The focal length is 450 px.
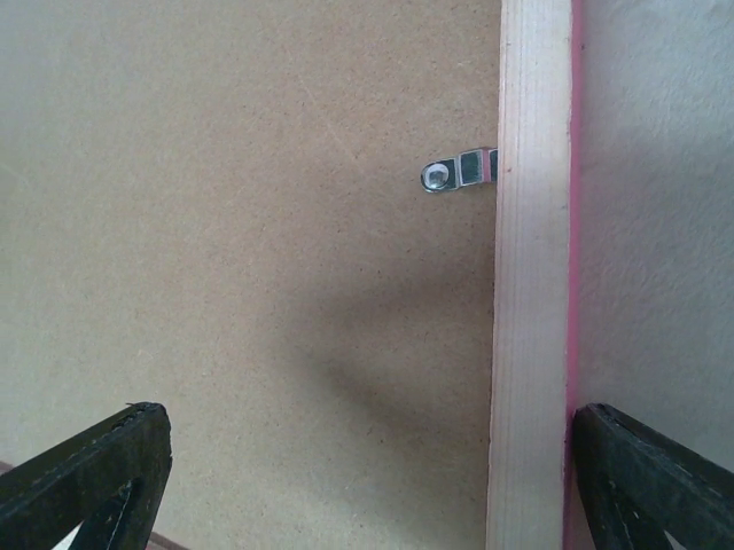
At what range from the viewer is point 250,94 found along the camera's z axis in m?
0.151

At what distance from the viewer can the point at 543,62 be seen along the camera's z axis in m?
0.098

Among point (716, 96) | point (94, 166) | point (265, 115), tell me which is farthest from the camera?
point (94, 166)

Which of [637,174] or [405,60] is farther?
[405,60]

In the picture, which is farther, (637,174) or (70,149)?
(70,149)

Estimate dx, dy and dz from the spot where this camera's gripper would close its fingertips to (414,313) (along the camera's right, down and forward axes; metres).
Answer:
(0.012, -0.022, 0.024)

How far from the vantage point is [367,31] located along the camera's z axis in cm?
13.0

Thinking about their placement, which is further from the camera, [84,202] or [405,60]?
[84,202]

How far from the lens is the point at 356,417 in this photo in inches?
4.84

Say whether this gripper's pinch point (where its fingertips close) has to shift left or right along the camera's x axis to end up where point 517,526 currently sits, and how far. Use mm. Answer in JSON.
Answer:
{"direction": "right", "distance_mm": 31}

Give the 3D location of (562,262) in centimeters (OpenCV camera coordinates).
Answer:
(4.1, -0.2, 9.4)

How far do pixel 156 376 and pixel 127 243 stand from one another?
5.6cm

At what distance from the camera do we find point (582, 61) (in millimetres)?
104

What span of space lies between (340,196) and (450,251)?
3.7cm

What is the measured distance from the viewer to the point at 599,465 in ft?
0.273

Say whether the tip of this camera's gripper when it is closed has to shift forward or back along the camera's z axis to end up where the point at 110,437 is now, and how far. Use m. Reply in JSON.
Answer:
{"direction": "back", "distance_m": 0.021}

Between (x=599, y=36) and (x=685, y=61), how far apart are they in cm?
1.9

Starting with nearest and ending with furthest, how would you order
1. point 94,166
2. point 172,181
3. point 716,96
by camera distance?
point 716,96 → point 172,181 → point 94,166

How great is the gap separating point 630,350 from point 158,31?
192mm

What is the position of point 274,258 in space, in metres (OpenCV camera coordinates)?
(-0.029, -0.005, 0.142)

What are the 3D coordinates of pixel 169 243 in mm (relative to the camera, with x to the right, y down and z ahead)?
(-74, -11, 168)

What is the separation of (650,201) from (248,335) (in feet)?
0.380

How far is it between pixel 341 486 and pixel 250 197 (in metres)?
0.093

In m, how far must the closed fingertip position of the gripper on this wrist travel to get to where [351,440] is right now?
0.031

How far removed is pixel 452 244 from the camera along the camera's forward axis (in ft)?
0.383

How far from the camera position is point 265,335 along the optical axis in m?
0.141

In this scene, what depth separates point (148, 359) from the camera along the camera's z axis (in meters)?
0.168
